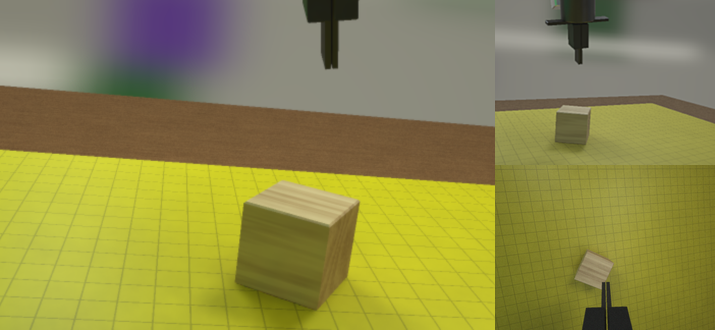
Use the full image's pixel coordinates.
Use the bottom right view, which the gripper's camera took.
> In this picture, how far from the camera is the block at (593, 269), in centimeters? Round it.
The block at (593, 269) lies at roughly 21 cm from the camera.
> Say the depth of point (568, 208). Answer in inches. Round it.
In camera coordinates, point (568, 208) has a depth of 10 in.
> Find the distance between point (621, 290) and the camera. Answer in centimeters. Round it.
Looking through the camera, point (621, 290) is about 28 cm away.
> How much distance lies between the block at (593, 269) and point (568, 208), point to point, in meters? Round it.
The straight-line distance between the block at (593, 269) and point (568, 208) is 0.16 m.
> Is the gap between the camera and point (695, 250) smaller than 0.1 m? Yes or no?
no
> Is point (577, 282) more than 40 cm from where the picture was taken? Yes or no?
no
